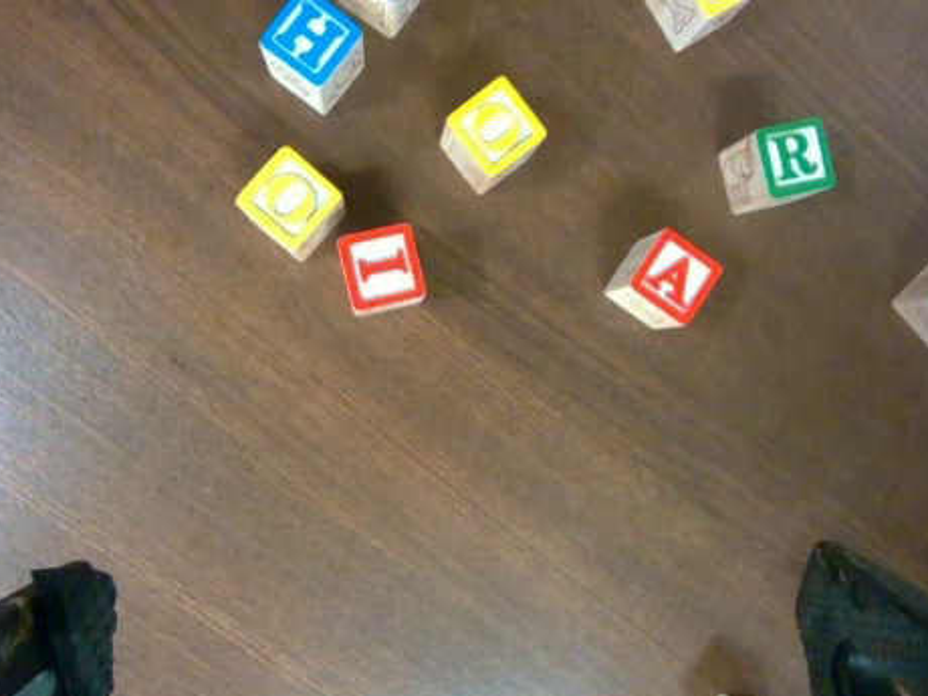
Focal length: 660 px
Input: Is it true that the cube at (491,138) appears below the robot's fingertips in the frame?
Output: No.
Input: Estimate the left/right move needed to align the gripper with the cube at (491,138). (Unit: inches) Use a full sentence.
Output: Lining my fingers up with the cube at (491,138) takes a sideways move of 0.9 inches to the right.
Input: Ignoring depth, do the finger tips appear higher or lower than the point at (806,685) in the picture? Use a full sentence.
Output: The finger tips are higher in the picture.
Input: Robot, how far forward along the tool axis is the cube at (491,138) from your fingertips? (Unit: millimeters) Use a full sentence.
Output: Depth-wise, along the approach, the cube at (491,138) lies in front of the fingers by 204 millimeters.
